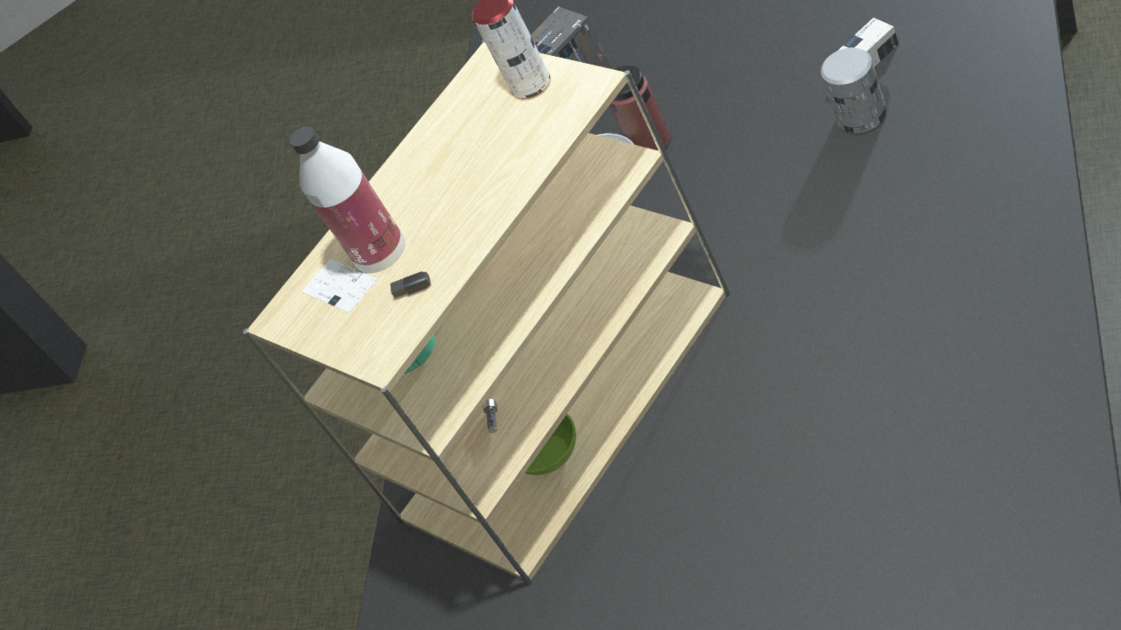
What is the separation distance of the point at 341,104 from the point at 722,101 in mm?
1934

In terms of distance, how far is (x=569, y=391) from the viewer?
2093 mm

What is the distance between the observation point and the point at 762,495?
6.812ft

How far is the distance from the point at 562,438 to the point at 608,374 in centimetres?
11.8

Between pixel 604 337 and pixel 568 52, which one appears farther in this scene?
pixel 568 52

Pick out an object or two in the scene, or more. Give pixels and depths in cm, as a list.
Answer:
- plug [410,284]: 187.3 cm
- can [853,90]: 233.6 cm

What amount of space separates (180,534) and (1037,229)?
6.830 ft

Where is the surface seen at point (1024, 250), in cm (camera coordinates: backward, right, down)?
(-216.6, 61.5, -8.5)

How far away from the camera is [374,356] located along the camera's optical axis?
1.844 meters

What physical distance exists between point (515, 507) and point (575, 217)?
40.7 centimetres

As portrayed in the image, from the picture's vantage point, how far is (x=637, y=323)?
2.318 metres

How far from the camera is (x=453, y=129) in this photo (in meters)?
2.042

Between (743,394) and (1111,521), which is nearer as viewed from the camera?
(1111,521)

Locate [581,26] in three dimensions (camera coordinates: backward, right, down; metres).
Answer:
(-2.548, 0.032, -0.450)

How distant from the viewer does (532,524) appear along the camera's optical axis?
216.5cm

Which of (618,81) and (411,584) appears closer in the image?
(618,81)

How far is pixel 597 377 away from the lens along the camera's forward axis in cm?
228.2

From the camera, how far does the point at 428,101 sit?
416.8cm
